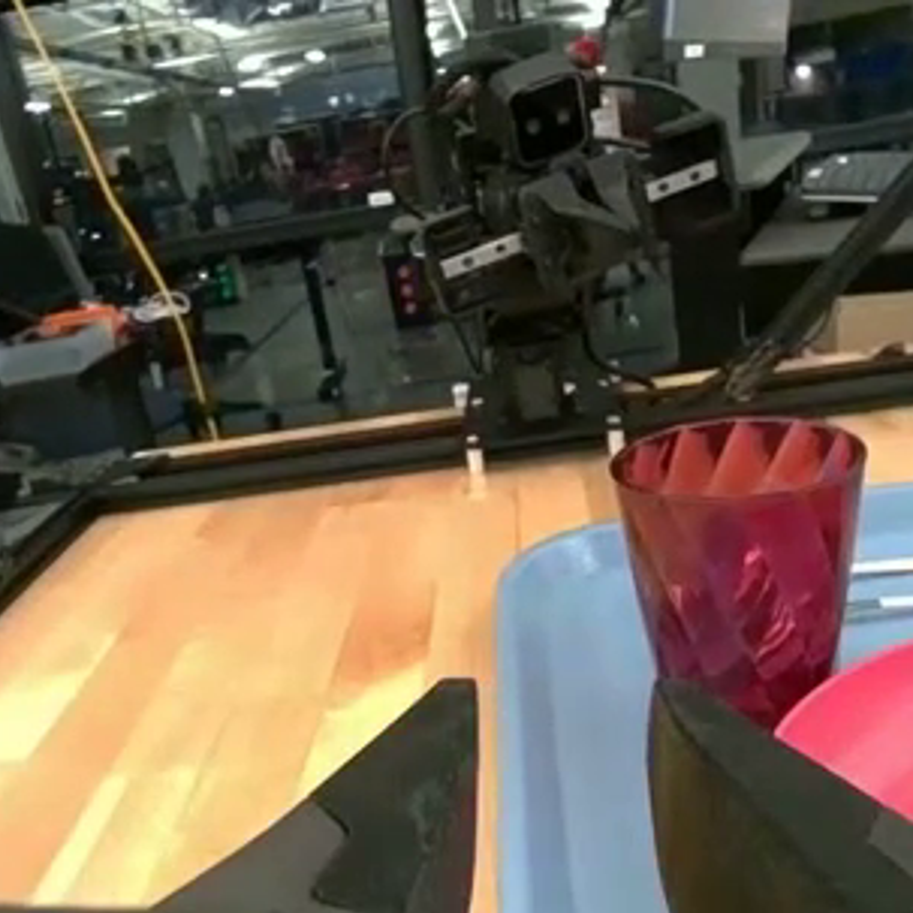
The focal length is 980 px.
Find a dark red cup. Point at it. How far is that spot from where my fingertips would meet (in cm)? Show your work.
Where the fingertips would meet: at (560, 722), depth ≈ 11.0 cm
Dark red cup: at (751, 567), depth ≈ 34.3 cm
Ahead = object depth - fingertip depth = 34.3 - 11.0 = 23.3 cm
Right of the fingertips ≈ 8.9 cm
Down from the fingertips ≈ -1.4 cm
Distance = √(ahead² + right² + down²) = √(23.3² + 8.9² + (-1.4)²) = 25.0 cm
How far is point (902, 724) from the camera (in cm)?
36.3
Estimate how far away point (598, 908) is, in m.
0.337
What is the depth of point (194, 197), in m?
3.402
